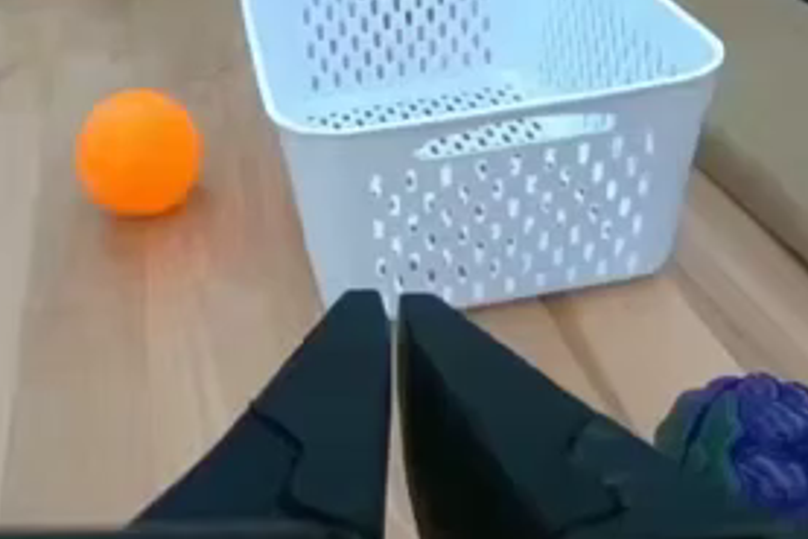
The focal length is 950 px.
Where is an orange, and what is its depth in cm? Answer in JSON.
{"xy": [138, 141], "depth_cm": 38.8}
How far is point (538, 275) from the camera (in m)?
0.33
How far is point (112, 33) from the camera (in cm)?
58.3
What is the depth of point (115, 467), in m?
0.29
